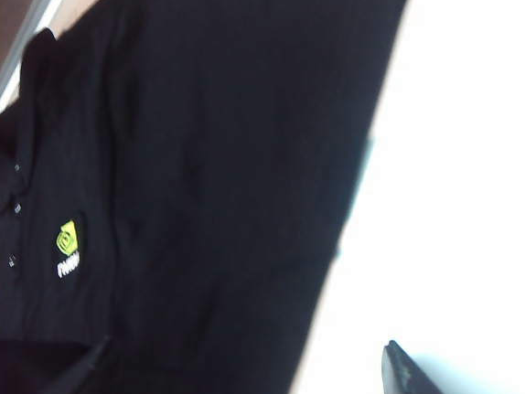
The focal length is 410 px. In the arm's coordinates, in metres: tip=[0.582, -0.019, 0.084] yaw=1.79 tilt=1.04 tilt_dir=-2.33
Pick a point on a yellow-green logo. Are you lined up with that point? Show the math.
Yellow-green logo: pixel (69, 240)
Spot straight below the gripper: (346, 345)
Error right in the image ≈ -0.219 m
Error up in the image ≈ 0.047 m
Image right, in the arm's axes = (cos(yaw), sin(yaw)) = (cos(1.79), sin(1.79)) = (-0.217, 0.976)
Image up, in the arm's axes = (-sin(yaw), cos(yaw)) = (-0.976, -0.217)
Move = error right × image right + error up × image up = -0.219 × (-0.217, 0.976) + 0.047 × (-0.976, -0.217) = (0.002, -0.224) m
New position = tip + move = (0.582, -0.019) + (0.002, -0.224) = (0.584, -0.243) m
Length of the move = √(0.002² + (-0.224)²) = 0.224 m
Lined up (within 0.02 m)? 0.224 ≥ 0.02, so no
